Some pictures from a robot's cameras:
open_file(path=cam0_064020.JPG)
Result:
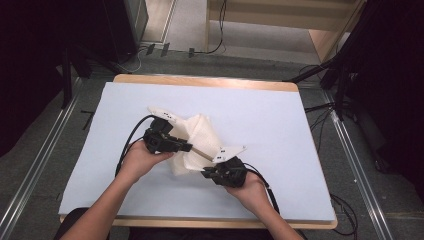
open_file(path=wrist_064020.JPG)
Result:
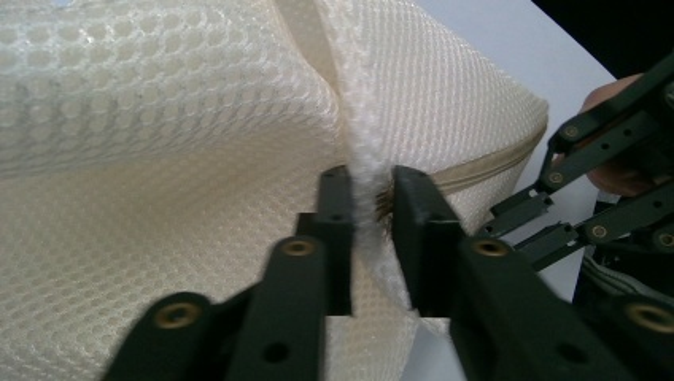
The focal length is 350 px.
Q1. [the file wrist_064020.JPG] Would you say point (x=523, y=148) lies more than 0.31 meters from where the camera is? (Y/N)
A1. N

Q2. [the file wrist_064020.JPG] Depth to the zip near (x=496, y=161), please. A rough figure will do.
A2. Approximately 0.16 meters.

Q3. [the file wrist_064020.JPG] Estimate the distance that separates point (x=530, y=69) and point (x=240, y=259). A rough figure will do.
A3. Estimated: 0.32 meters.

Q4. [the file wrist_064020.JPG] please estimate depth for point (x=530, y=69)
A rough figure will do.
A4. 0.32 meters or so.

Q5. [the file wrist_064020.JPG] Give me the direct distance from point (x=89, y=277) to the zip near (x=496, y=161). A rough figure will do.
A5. The distance is about 0.19 meters.

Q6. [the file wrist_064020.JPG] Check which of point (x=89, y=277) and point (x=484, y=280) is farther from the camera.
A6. Point (x=89, y=277), by depth.

